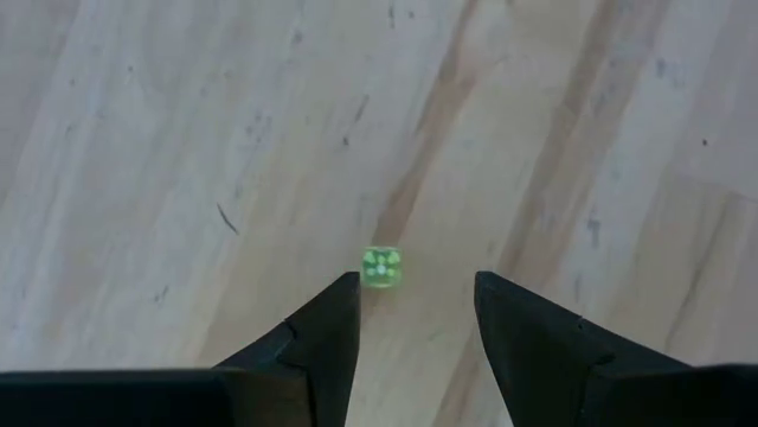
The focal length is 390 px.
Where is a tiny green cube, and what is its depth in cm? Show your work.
Location: (379, 267)
Endpoints: (381, 247), (381, 287)
Size in pixels = 287 - 247 = 40 px
True size ≈ 1.5 cm
Depth = focal length * true size / size in pixels = 390 * 1.5 / 40 = 14.6 cm
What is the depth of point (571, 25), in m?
0.144
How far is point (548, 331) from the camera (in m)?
0.068
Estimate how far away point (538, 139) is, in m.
0.145
